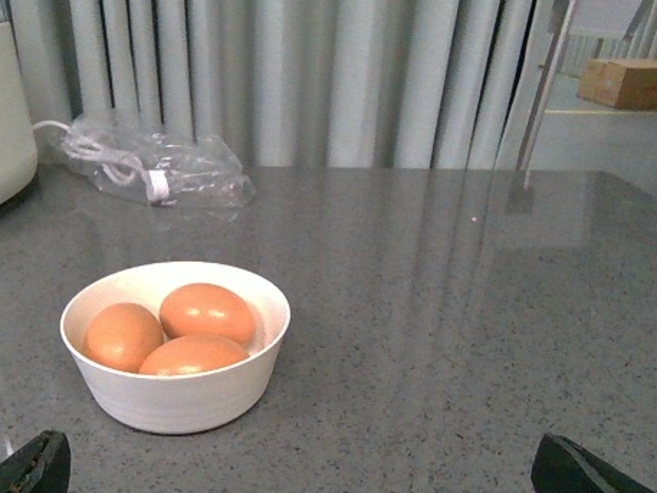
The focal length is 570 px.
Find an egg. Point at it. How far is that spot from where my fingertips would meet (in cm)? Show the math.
Where the fingertips would meet: pixel (290, 450), depth ≈ 10.0 cm
Egg: pixel (207, 311), depth ≈ 31.9 cm
Ahead = object depth − fingertip depth = 31.9 − 10.0 = 21.9 cm
Right of the fingertips ≈ -2.9 cm
Down from the fingertips ≈ -2.8 cm
Total distance = √(ahead² + right² + down²) = √(21.9² + (-2.9)² + (-2.8)²) = 22.3 cm
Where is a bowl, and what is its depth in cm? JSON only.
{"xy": [177, 395], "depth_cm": 25.9}
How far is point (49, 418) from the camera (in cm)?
29.8
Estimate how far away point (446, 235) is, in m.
0.517
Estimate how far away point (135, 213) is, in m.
0.558
